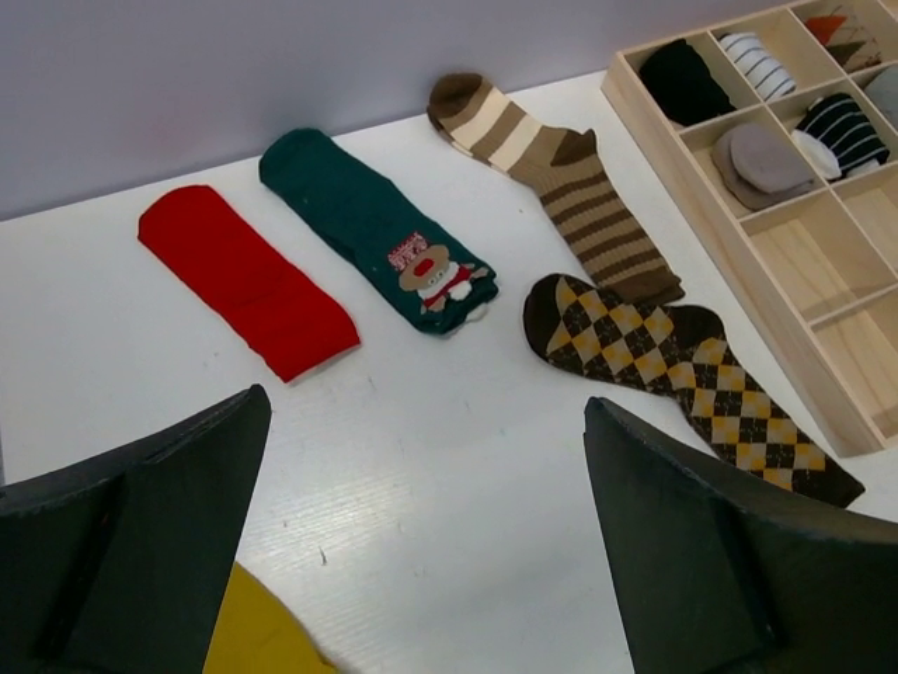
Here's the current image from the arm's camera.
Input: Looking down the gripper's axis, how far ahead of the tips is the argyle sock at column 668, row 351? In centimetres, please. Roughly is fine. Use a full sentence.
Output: The approach depth from the fingertips to the argyle sock at column 668, row 351 is about 23 centimetres.
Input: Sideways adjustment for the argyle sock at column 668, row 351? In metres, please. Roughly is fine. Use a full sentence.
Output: The lateral move that lines the hand up with the argyle sock at column 668, row 351 is 0.20 metres right.
